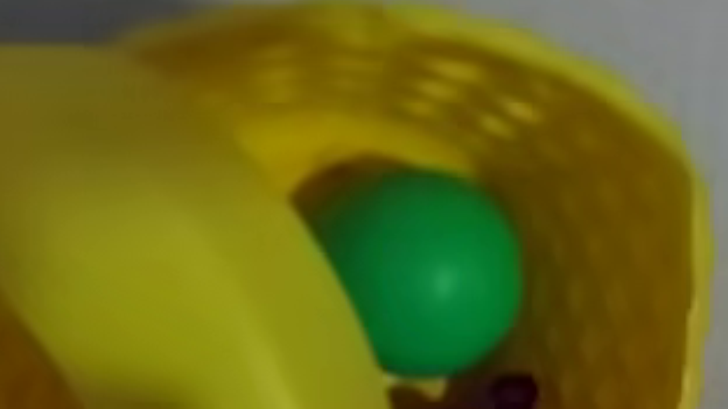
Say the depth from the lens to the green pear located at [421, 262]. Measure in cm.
27.1
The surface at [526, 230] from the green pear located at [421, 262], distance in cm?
4.5
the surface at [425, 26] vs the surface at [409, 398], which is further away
surface at [409, 398]
